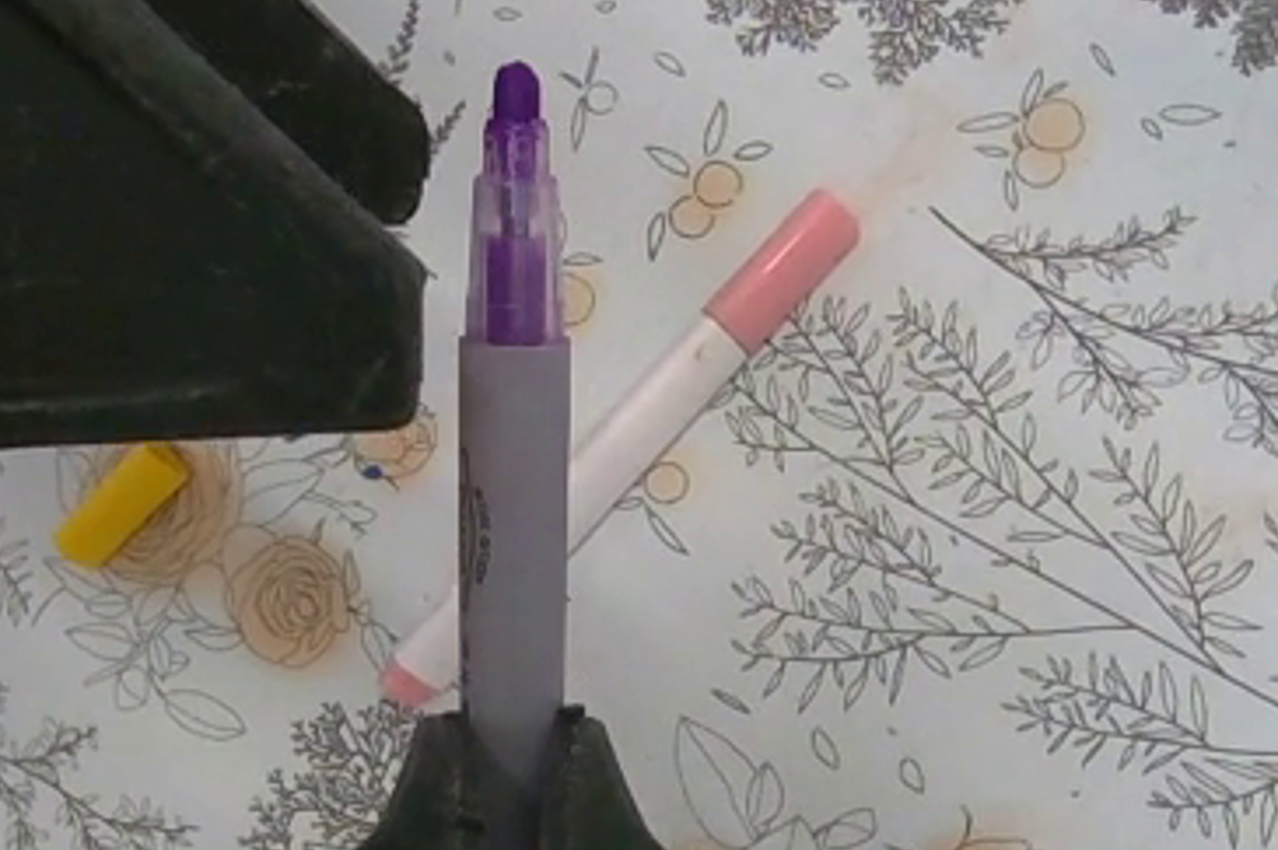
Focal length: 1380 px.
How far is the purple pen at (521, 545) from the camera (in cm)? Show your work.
Actual span ≈ 1.1 cm
Edges: (460, 545), (568, 545)
Apparent span = 568 − 460 = 108 px
Distance = focal length × actual span ÷ apparent span = 1380 × 1.1 ÷ 108 = 14.1 cm
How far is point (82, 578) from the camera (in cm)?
30.1
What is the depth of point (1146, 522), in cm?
23.0
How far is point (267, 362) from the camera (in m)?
0.10
